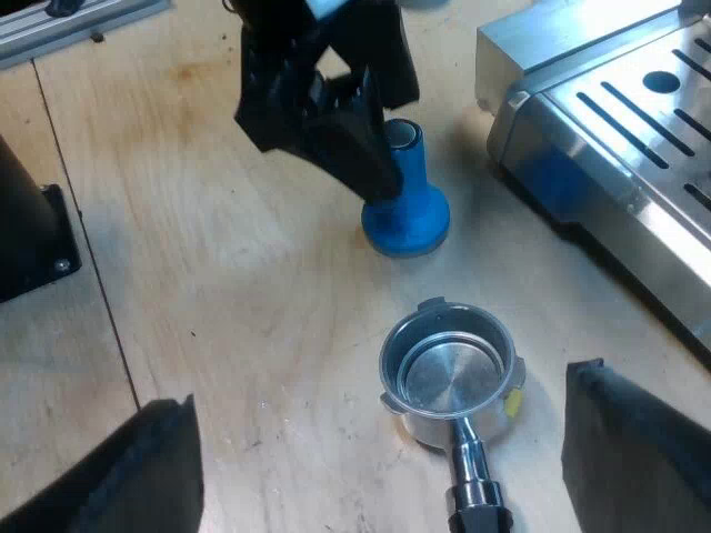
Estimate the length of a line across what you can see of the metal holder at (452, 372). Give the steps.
Physical size: about 5.2 cm
Edge pixels: (396, 415), (514, 415)
Size in the image = 514 - 396 = 118 px
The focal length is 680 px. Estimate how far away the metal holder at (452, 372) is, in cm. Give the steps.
Depth = focal length * physical size / size in the image = 680 * 5.2 / 118 = 30.0 cm
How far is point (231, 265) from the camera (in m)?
0.391
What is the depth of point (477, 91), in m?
0.446
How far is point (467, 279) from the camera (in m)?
0.366
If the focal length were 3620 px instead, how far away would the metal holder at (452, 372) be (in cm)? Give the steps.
Depth = focal length * physical size / size in the image = 3620 * 5.2 / 118 = 159.5 cm
